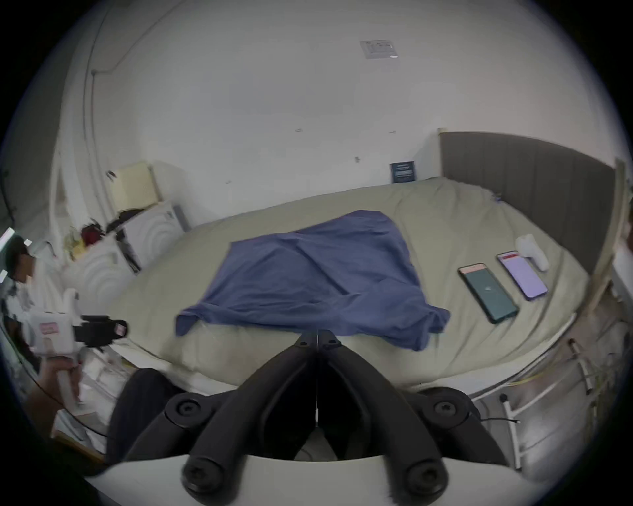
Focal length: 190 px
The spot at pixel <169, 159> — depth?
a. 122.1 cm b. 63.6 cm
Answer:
a
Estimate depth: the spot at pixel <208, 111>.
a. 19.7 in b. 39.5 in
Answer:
b
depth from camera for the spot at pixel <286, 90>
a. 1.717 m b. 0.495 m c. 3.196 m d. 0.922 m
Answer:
d
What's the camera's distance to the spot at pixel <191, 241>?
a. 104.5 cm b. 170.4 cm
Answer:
a
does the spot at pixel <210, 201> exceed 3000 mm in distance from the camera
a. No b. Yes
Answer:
a
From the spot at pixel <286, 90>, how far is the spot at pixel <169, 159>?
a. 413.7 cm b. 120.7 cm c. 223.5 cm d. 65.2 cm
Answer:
b
